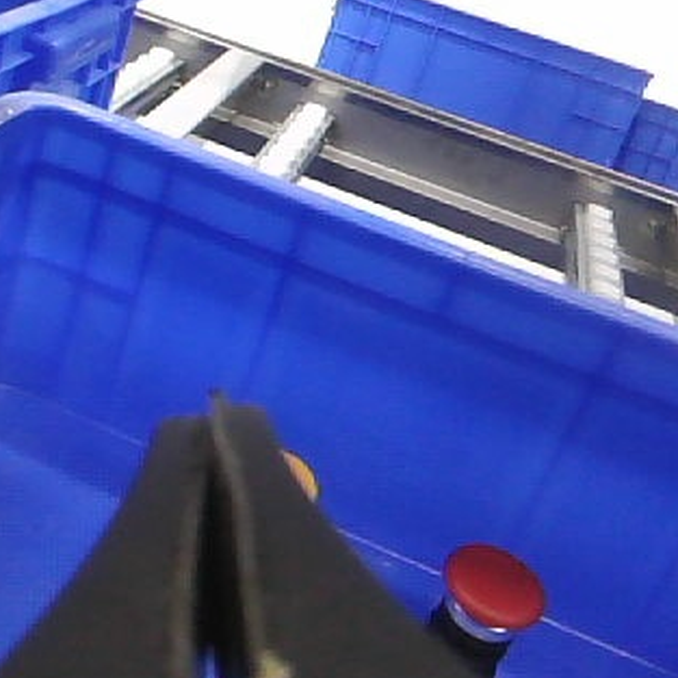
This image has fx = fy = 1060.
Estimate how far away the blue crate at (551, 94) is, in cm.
142.8
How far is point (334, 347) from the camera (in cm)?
48.3
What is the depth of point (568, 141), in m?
1.47
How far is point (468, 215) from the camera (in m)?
1.11
